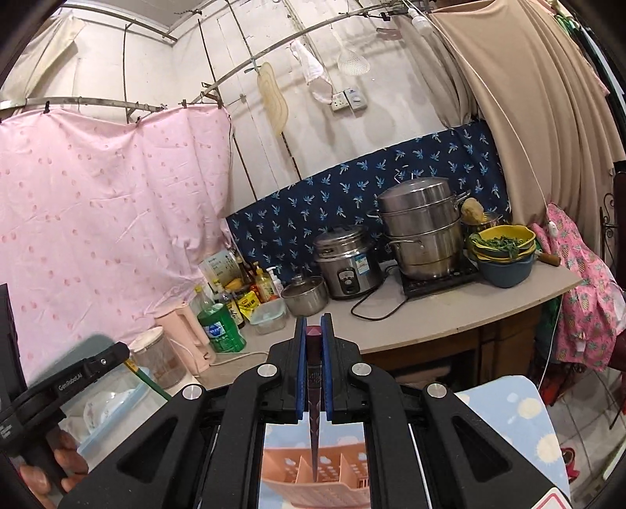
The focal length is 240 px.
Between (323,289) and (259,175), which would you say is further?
(259,175)

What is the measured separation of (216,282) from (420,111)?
4.222 ft

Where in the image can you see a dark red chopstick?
(314, 399)

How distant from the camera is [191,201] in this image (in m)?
1.03

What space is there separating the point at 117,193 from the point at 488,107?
1.53 m

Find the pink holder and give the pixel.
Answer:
(312, 486)

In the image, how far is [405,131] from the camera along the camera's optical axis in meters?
1.02

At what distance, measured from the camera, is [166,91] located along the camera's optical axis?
3.361ft

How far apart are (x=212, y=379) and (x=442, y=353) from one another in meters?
0.76

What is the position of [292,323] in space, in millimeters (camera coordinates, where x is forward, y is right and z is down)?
(939, -86, 238)

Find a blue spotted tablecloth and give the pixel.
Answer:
[520, 415]

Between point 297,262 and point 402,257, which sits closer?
point 402,257

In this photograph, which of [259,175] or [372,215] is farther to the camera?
[259,175]

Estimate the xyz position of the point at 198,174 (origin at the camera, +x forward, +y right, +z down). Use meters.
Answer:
(1.044, -0.571, -0.440)

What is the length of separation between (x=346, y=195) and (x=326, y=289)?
440 millimetres

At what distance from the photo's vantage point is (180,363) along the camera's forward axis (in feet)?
2.11

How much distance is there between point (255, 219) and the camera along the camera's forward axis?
1.25 meters

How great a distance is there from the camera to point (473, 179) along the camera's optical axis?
85.8 centimetres

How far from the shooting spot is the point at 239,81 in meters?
1.09

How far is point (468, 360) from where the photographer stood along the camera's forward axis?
2.550ft
